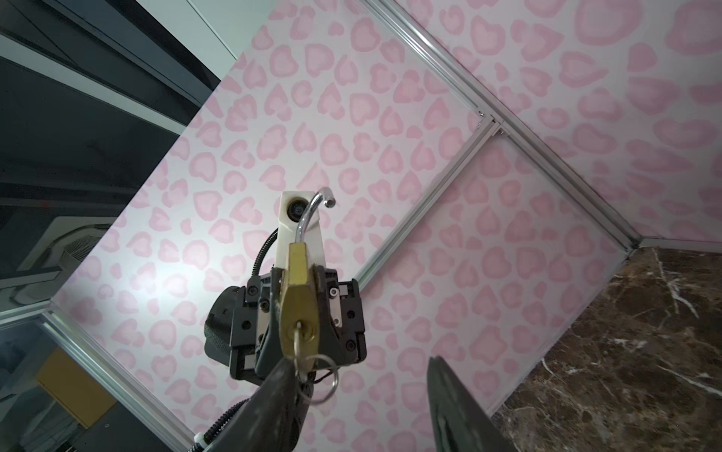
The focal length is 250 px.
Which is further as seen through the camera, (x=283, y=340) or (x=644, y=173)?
(x=644, y=173)

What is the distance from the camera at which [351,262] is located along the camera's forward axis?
616mm

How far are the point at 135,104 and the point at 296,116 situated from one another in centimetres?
168.7

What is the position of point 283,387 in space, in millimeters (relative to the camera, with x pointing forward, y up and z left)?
(84, -50, 25)

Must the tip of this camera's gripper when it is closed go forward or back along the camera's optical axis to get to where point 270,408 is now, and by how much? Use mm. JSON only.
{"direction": "back", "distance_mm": 21}

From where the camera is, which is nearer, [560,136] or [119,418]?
[560,136]

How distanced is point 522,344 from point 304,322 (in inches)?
26.85

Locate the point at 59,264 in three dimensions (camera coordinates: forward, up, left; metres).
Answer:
(1.962, -0.270, 2.331)

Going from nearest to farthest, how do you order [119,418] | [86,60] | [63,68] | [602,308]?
[602,308] → [119,418] → [63,68] → [86,60]

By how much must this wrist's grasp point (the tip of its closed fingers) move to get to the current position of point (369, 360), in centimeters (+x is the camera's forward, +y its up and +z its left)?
(52.8, -25.6, -2.5)

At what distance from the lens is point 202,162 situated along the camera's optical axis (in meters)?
0.62

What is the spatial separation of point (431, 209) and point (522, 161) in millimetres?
236

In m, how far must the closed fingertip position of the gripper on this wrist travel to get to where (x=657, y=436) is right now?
0.50

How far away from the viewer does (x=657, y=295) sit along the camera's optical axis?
439mm

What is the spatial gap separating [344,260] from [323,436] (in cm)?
41.7

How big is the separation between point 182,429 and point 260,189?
0.58m

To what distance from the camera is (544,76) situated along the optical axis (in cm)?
44.2

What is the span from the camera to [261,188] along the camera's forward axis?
2.028 feet

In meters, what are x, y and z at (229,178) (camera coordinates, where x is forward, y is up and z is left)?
(0.620, 0.111, 0.318)

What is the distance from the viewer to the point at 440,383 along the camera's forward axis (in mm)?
80

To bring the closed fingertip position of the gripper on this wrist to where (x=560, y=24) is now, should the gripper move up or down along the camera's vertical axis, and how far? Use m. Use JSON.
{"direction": "up", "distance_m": 0.327}

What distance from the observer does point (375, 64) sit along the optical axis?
1.967ft

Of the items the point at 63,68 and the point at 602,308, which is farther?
the point at 63,68

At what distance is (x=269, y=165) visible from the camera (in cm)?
61.6

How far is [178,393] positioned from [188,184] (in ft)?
1.60

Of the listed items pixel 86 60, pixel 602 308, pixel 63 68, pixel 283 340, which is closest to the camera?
pixel 283 340

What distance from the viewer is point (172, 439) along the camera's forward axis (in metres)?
0.60
